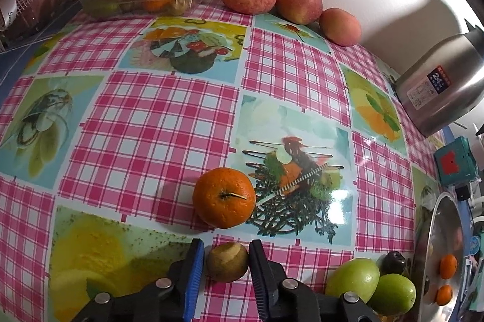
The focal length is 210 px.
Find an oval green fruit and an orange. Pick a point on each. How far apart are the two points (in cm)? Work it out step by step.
Oval green fruit: at (358, 275), depth ≈ 10.7 cm
Orange: at (223, 194), depth ≈ 10.9 cm
Offset in the image plane ≈ 10.6 cm
Depth offset = 10.9 - 10.7 = 0.2 cm
Distance = √(offset in the image plane² + depth offset²) = √(10.6² + 0.2²) = 10.6 cm
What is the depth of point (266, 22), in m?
0.21
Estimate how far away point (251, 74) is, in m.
0.17
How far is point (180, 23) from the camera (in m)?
0.18
